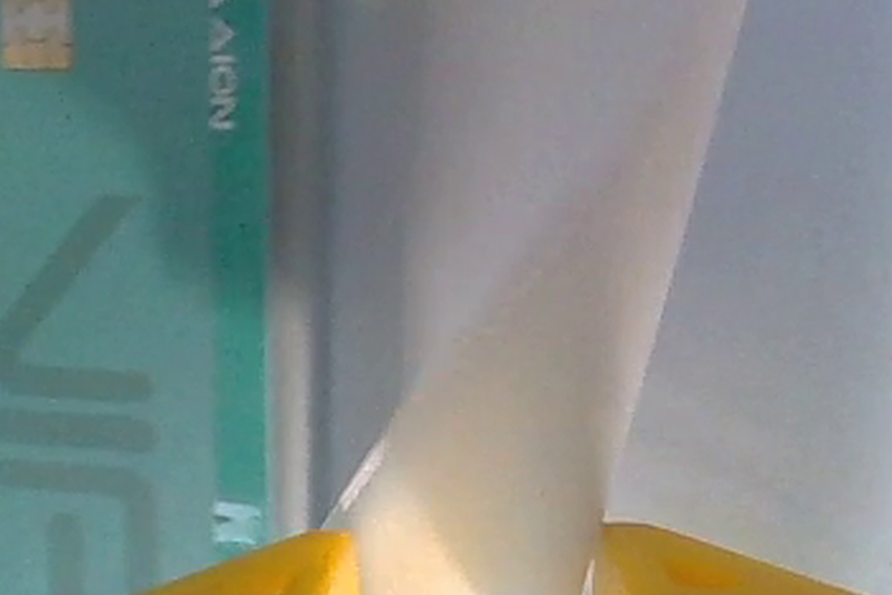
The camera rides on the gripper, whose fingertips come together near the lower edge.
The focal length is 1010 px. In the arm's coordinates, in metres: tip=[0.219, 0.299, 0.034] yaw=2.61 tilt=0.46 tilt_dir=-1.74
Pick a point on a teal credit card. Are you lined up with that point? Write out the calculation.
Teal credit card: at (31, 100)
Spot straight below the gripper: (498, 525)
Offset right in the picture ≈ -0.053 m
Offset up in the picture ≈ 0.048 m
Picture right, in the arm's axes = (cos(yaw), sin(yaw)) = (cos(2.61), sin(2.61)) = (-0.862, 0.507)
Picture up, in the arm's axes = (-sin(yaw), cos(yaw)) = (-0.507, -0.862)
Move = offset right × picture right + offset up × picture up = -0.053 × (-0.862, 0.507) + 0.048 × (-0.507, -0.862) = (0.021, -0.068) m
New position = tip + move = (0.219, 0.299) + (0.021, -0.068) = (0.240, 0.231) m
Length of the move = √(0.021² + (-0.068)²) = 0.071 m
Lined up (within 0.02 m)? 0.071 ≥ 0.02, so no
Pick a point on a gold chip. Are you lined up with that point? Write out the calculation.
Gold chip: at (36, 1)
Spot straight below the gripper: (498, 525)
Offset right in the picture ≈ -0.051 m
Offset up in the picture ≈ 0.059 m
Picture right, in the arm's axes = (cos(yaw), sin(yaw)) = (cos(2.61), sin(2.61)) = (-0.862, 0.507)
Picture up, in the arm's axes = (-sin(yaw), cos(yaw)) = (-0.507, -0.862)
Move = offset right × picture right + offset up × picture up = -0.051 × (-0.862, 0.507) + 0.059 × (-0.507, -0.862) = (0.014, -0.077) m
New position = tip + move = (0.219, 0.299) + (0.014, -0.077) = (0.233, 0.222) m
Length of the move = √(0.014² + (-0.077)²) = 0.078 m
Lined up (within 0.02 m)? 0.078 ≥ 0.02, so no
